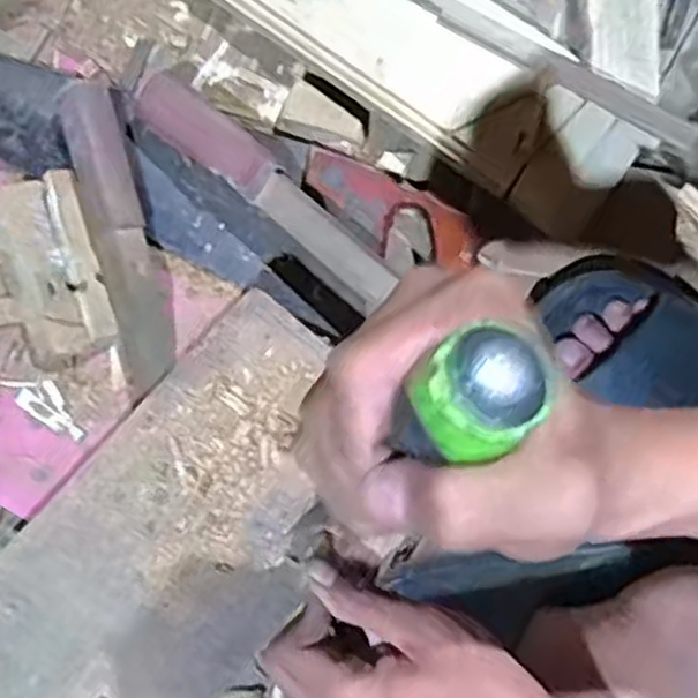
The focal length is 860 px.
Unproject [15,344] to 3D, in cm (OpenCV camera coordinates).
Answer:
(-22.6, -0.3, 57.7)

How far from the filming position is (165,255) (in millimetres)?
591

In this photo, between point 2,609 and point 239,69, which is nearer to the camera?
point 2,609

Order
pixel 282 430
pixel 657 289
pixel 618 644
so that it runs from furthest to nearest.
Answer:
pixel 657 289
pixel 282 430
pixel 618 644

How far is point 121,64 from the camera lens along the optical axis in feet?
1.974

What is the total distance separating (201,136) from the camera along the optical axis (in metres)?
0.543

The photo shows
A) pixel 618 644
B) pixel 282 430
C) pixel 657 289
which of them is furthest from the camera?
pixel 657 289

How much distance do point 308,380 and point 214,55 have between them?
0.860ft

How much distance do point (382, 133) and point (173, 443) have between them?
261 mm

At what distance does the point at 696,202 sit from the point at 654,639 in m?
0.310

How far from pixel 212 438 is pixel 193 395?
28 mm

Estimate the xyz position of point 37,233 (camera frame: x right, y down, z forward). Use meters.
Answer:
(-0.209, -0.077, 0.566)

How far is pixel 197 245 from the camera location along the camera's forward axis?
580mm

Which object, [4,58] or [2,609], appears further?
[4,58]

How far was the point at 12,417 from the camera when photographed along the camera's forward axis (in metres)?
0.574

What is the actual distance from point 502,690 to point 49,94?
0.475 metres

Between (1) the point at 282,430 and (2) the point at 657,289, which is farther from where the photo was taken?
(2) the point at 657,289

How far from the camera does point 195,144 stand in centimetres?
54.4

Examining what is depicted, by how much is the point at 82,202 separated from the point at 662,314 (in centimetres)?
38.9

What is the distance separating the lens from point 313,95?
0.573 m

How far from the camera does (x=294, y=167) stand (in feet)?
1.906

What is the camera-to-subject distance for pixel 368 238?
569 millimetres

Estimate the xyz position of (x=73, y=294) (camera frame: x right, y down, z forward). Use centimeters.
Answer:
(-18.4, -3.6, 56.7)
